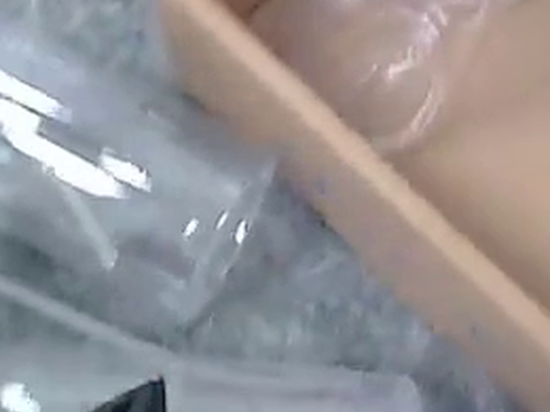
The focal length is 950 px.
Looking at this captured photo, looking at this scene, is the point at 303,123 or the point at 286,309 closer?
the point at 303,123

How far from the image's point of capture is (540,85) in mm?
251

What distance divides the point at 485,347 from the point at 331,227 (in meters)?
0.048

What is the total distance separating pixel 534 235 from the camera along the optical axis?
239 mm

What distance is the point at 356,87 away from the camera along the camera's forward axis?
0.247m

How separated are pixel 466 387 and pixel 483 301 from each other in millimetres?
55

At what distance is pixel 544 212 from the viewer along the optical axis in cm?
24.1

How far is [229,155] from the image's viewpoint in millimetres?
238

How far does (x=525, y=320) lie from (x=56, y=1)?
150 mm

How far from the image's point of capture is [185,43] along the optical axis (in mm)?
207

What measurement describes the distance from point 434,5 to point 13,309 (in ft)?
0.435

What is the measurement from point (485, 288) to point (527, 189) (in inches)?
2.97

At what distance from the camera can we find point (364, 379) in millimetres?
228

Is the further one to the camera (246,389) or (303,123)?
(246,389)

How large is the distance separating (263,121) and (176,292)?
0.166 feet

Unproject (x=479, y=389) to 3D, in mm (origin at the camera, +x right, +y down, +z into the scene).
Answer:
(49, 44, 228)

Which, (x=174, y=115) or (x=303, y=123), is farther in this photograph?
(x=174, y=115)

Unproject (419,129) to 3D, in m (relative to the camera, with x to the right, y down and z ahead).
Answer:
(0.037, -0.019, 0.245)

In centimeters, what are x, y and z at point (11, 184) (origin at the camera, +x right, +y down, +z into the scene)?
(-6.5, -0.5, 23.7)

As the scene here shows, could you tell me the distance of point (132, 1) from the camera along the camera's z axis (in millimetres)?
254

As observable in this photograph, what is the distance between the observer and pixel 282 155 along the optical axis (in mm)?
216
